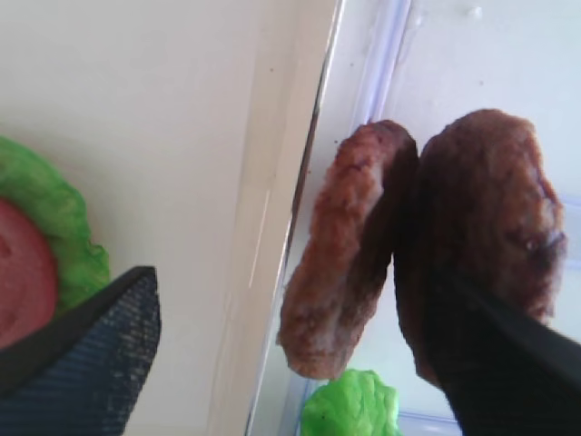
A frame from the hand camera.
How far should the end effector advance along its axis to be level with the lettuce located at [356, 404]? (Unit: mm) Roughly is fine. Leave out the unit.
51
Is the lettuce located at [356, 404] rightward of where the gripper currently is? Yes or no?
Yes
